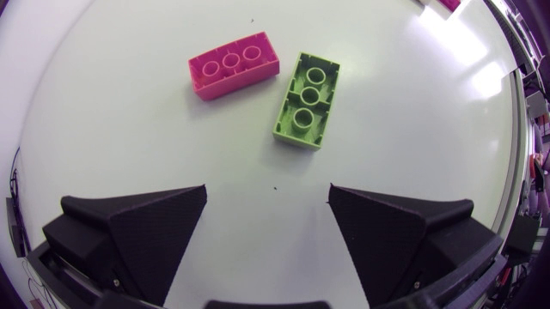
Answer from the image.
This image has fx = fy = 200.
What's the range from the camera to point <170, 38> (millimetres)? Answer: 169 millimetres
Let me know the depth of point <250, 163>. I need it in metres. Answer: 0.139 metres
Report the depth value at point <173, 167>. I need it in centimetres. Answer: 14.3 centimetres
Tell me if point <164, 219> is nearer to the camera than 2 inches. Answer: no
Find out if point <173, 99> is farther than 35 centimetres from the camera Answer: no
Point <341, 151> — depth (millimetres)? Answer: 135 millimetres
